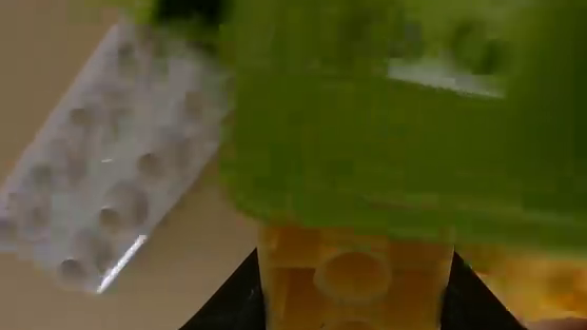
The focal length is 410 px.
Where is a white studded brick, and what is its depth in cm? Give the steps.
Position in the image: (116, 161)
Endpoints: (50, 115), (175, 202)
Size in pixels = sqrt((175 - 50)^2 + (202 - 115)^2) = 152 px
Actual size: about 3.5 cm
Depth = focal length * actual size / size in pixels = 410 * 3.5 / 152 = 9.4 cm
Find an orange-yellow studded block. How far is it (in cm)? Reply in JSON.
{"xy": [352, 290], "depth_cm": 7.2}
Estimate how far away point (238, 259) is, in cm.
11.5
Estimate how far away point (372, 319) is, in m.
0.073
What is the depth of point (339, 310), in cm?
7.3
